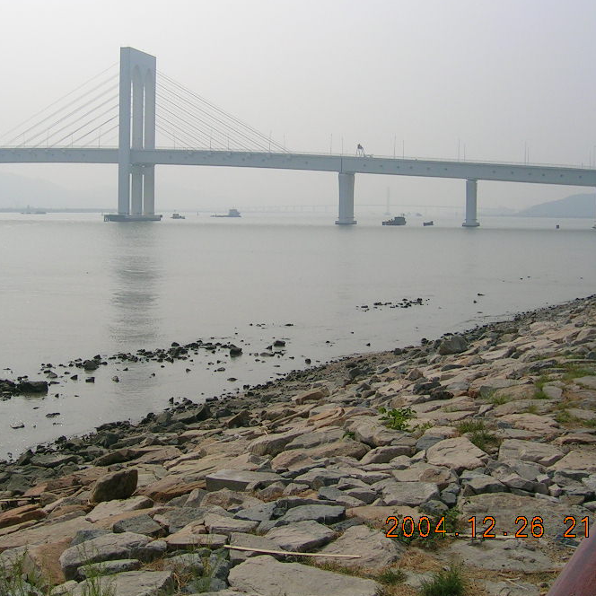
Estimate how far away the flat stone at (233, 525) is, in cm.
739.2
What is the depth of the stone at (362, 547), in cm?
599.2
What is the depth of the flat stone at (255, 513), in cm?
768.2
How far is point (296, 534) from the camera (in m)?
6.37
